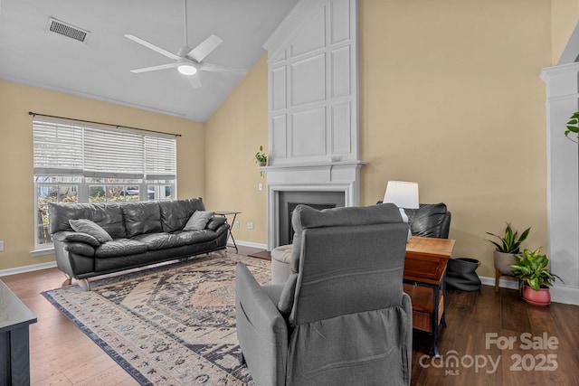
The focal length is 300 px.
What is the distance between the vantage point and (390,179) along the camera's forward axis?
160 inches

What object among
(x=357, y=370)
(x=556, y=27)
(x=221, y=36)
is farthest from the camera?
(x=221, y=36)

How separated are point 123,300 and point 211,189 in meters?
3.72

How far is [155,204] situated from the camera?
4.74m

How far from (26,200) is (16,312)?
12.3 feet

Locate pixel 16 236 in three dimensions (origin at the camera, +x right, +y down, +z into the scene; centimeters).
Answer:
(-370, 59, 408)

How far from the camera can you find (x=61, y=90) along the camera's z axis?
4.46m

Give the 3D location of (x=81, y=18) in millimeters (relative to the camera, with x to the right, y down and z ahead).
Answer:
(-2532, -2130, 3666)

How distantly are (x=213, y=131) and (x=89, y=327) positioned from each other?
4.66 m

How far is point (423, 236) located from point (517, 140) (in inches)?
59.9

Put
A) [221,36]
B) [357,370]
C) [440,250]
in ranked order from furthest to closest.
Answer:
[221,36] > [440,250] > [357,370]

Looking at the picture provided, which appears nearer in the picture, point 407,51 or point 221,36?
point 407,51

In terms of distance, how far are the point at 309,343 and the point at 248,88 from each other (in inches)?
207

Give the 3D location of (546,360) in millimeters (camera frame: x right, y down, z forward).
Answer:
(1687, 1097, 1970)

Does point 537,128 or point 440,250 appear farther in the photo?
point 537,128

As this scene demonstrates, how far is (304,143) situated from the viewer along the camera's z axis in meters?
4.75

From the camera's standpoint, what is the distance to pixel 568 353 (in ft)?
6.70

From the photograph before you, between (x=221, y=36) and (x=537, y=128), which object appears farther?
(x=221, y=36)

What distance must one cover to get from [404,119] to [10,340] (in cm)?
410

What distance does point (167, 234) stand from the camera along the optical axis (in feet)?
14.1

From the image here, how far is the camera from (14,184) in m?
4.07

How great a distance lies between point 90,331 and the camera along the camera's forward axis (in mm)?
2363

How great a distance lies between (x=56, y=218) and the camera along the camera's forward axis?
3.72 m
